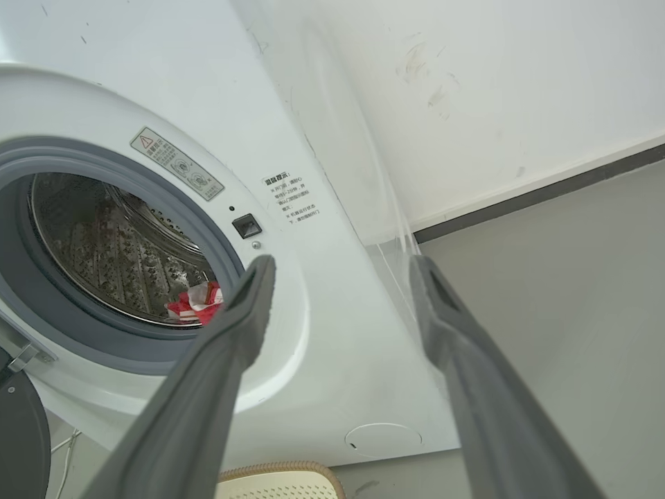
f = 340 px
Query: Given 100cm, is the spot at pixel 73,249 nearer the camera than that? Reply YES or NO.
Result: YES
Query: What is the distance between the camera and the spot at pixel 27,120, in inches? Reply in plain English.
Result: From the viewpoint of this photo, the spot at pixel 27,120 is 11.5in away.
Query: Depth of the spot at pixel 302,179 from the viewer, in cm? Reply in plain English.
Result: Looking through the camera, the spot at pixel 302,179 is about 28.2cm away.
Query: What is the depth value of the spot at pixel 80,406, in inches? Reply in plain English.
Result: The estimated depth of the spot at pixel 80,406 from the camera is 21.1in.
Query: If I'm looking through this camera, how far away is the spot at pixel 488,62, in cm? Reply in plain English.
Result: From where the picture was taken, the spot at pixel 488,62 is about 73.6cm away.
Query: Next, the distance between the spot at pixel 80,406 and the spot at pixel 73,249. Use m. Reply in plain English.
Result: Straight-line distance, the spot at pixel 80,406 to the spot at pixel 73,249: 0.251m.
